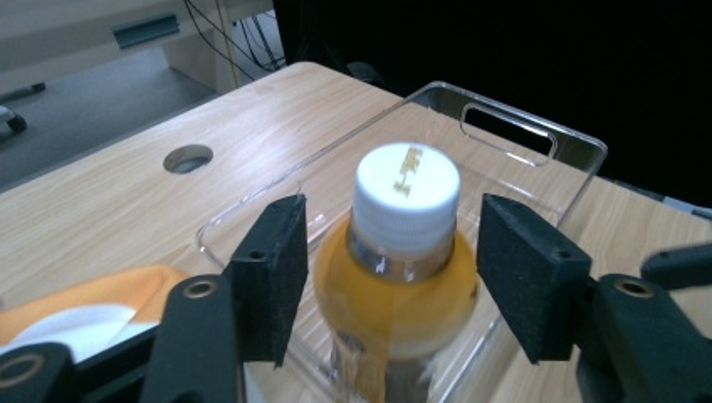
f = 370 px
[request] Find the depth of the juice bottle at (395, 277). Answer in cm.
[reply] 10.1 centimetres
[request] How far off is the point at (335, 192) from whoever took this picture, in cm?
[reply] 34.7 centimetres
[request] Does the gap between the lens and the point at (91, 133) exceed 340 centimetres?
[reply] no
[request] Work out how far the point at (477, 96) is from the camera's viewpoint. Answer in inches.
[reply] 12.7 inches
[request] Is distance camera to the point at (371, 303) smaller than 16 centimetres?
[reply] yes
